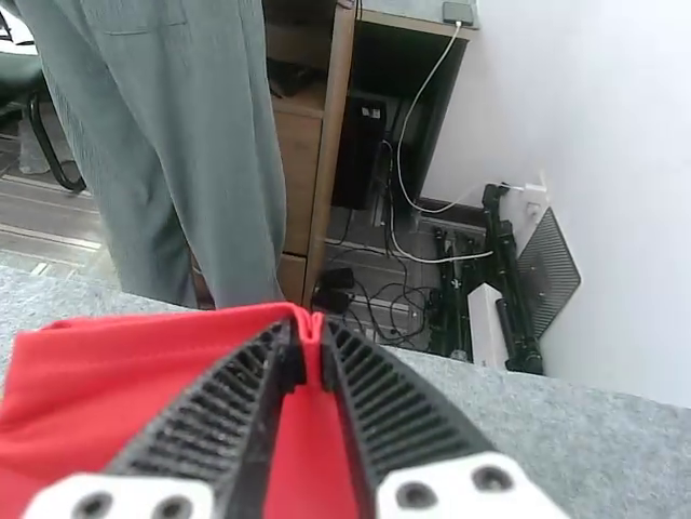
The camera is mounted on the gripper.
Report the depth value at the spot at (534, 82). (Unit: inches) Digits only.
51.5
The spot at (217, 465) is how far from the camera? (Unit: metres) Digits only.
0.083
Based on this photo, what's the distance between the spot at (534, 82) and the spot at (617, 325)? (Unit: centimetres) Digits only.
72.0
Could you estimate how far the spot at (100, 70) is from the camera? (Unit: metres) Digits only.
0.693
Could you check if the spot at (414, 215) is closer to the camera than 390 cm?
yes
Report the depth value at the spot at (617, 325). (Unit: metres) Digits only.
0.886
